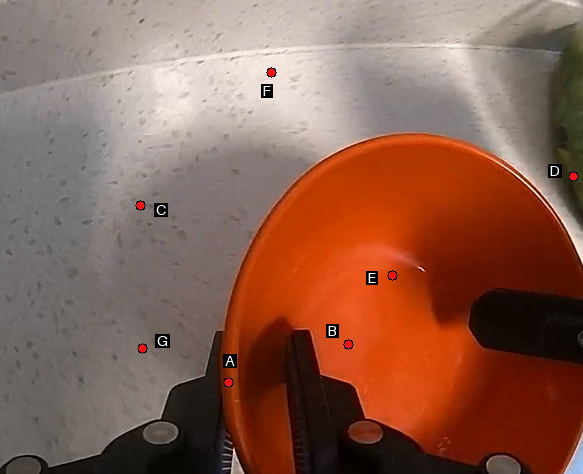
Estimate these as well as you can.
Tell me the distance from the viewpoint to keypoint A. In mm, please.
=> 94
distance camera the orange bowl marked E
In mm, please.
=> 157
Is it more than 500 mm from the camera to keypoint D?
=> No.
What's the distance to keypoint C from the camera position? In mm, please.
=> 192
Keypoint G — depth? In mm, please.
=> 173
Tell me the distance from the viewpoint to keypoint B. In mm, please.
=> 149
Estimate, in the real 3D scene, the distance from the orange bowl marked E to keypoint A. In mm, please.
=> 82
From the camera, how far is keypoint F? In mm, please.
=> 232
